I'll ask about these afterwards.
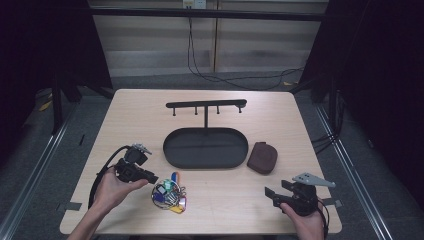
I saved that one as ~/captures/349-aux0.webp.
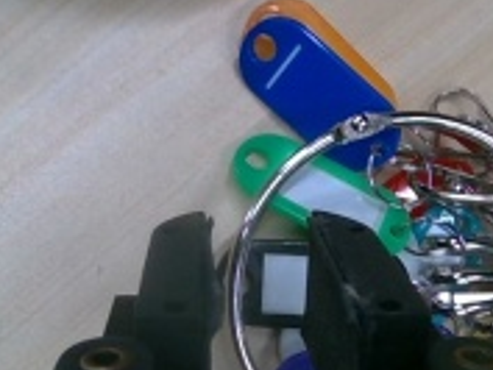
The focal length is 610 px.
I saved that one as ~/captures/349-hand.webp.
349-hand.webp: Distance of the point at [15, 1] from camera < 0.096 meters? no
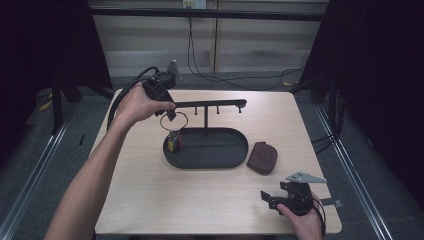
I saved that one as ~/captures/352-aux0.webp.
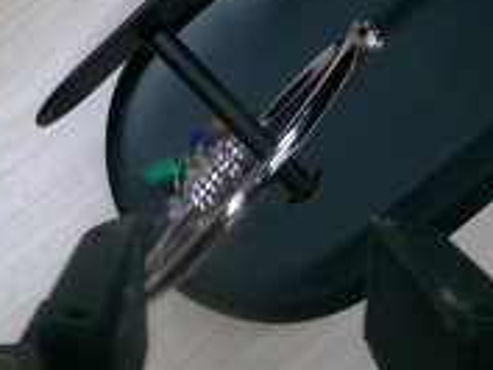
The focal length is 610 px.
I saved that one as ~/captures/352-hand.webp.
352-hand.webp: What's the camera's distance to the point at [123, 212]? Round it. Looks like 0.28 meters.
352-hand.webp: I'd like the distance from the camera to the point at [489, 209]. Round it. Approximately 0.30 meters.
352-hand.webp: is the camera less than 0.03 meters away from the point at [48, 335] no
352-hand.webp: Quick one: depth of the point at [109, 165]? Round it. Its depth is about 0.28 meters.
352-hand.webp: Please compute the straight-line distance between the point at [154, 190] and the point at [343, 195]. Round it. Estimated: 0.09 meters.
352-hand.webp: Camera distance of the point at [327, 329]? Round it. I'd estimate 0.30 meters.
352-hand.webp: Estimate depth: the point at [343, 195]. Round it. 0.29 meters.
